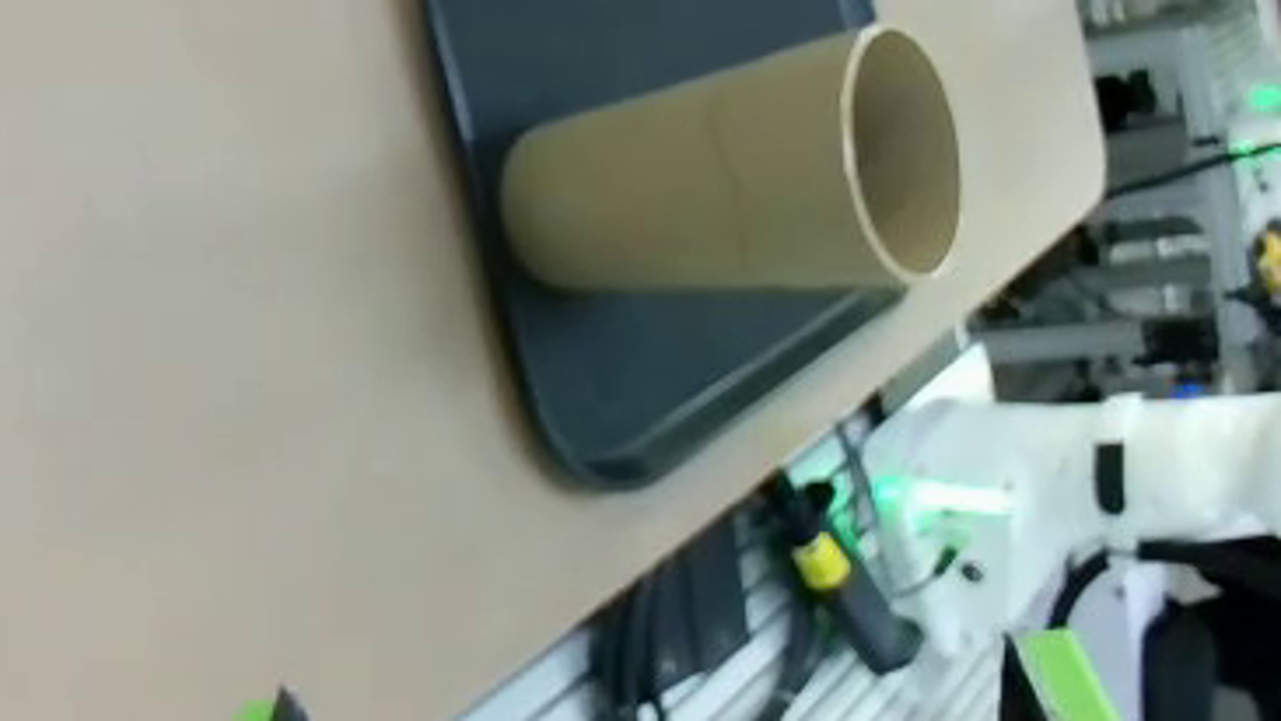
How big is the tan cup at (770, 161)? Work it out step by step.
Physical size ≈ 16.7 cm
Opposite edges: (504, 173), (955, 154)
Size in the image = √((955 - 504)² + (173 - 154)²) = 451 px
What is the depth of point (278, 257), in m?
0.408
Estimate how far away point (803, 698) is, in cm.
87.2
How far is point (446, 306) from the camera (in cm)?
46.2
